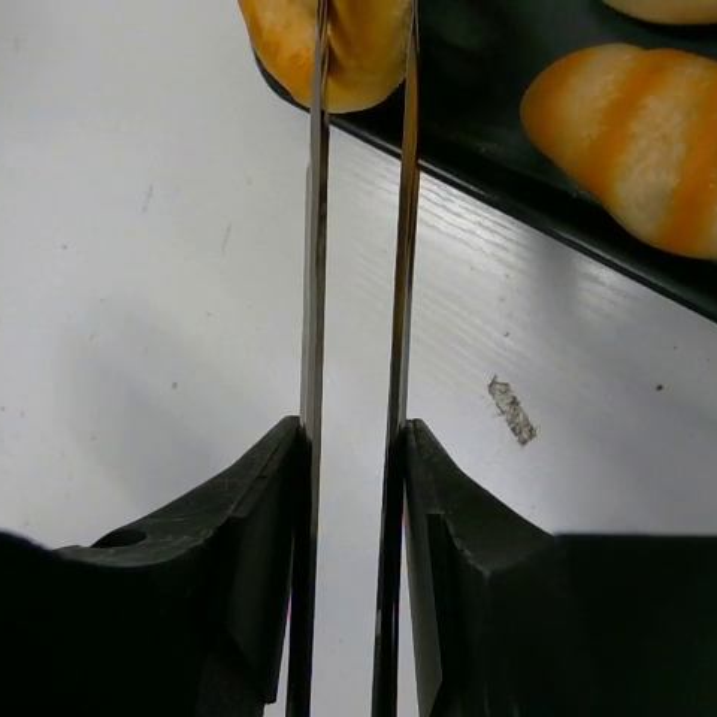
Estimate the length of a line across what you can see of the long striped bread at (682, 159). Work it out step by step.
Actual span ≈ 6.0 cm
Endpoints: (672, 251), (694, 55)
Span in the image = sqrt((694 - 672)^2 + (251 - 55)^2) = 197 px
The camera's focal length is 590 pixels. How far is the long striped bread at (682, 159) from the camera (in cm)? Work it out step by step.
Depth = focal length * actual span / span in the image = 590 * 6.0 / 197 = 18.0 cm
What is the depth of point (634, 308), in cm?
22.1
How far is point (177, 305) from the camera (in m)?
0.339
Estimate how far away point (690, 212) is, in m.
0.179
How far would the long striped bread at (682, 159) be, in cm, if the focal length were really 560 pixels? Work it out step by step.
Depth = focal length * actual span / span in the image = 560 * 6.0 / 197 = 17.1 cm
